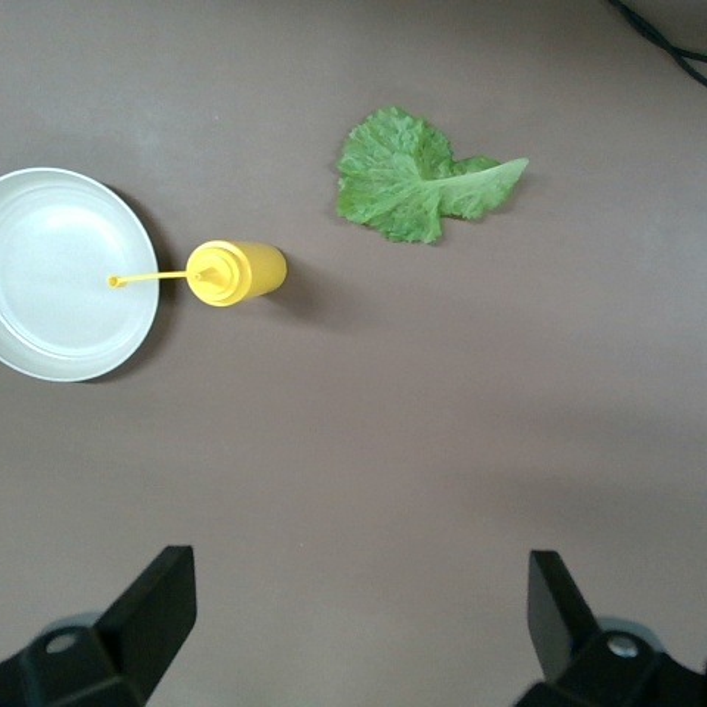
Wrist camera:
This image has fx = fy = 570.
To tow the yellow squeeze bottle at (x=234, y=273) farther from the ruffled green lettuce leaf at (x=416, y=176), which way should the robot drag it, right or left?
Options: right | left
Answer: left
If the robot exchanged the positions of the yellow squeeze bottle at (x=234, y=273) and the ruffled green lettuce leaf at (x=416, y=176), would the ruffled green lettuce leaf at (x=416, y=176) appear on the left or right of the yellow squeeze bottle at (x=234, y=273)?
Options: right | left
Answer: left
